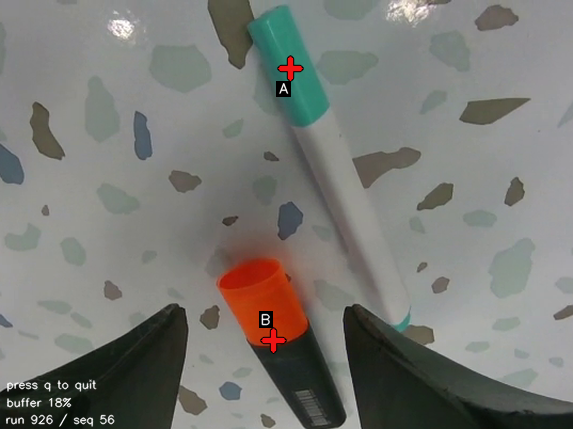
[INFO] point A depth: 115 millimeters
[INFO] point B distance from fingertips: 24 millimeters
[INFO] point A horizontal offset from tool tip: right: 8 millimeters
